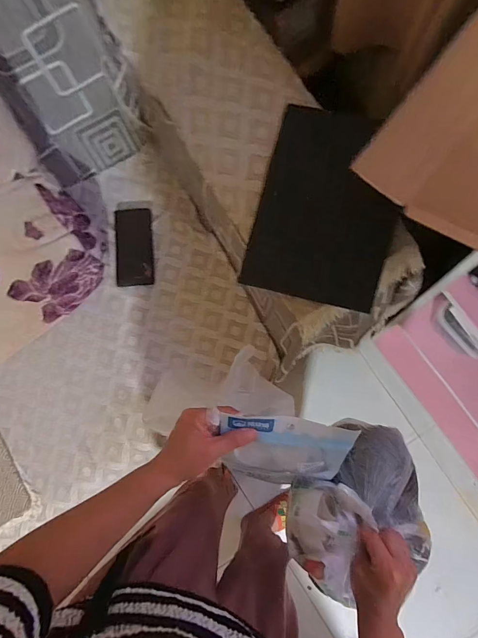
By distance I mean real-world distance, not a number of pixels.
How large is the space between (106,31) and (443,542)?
1.532 m

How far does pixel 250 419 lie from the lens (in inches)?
14.17

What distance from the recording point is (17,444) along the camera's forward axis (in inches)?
31.23

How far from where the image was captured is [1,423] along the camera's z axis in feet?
2.651

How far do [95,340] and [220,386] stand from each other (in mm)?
496

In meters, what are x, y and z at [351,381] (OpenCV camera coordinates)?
(0.381, 0.221, 1.132)

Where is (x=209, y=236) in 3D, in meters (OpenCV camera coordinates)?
(-0.065, -0.179, 0.876)

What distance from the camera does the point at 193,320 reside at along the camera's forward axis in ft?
2.769

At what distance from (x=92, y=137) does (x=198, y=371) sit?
1.914 feet

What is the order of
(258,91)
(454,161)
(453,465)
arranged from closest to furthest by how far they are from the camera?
(454,161) < (258,91) < (453,465)

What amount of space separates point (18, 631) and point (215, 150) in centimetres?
73.4

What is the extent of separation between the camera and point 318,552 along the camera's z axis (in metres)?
0.370

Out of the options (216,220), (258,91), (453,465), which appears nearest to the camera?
(258,91)

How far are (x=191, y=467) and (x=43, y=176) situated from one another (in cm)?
71.6

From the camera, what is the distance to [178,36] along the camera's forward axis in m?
0.764

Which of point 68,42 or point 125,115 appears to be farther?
point 125,115

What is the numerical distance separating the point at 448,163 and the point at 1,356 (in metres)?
0.918

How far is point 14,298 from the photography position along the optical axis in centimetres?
77.8

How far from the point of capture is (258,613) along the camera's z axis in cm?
39.9

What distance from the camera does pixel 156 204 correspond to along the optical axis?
2.976 feet

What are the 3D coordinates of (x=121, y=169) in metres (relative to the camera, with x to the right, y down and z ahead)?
(-0.276, -0.339, 0.940)

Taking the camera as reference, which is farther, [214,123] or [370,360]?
[370,360]

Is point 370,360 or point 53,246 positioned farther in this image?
point 370,360
